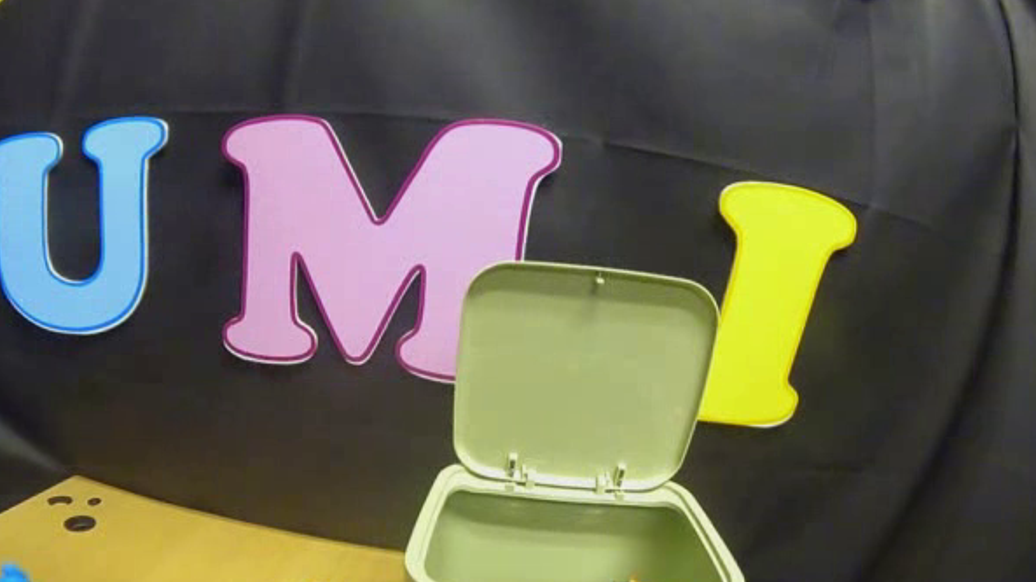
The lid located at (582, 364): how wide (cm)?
18.8 centimeters
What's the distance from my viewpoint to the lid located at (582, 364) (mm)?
411 millimeters
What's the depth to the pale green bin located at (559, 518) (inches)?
18.1 inches
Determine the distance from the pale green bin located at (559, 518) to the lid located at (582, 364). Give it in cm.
15.7 centimeters
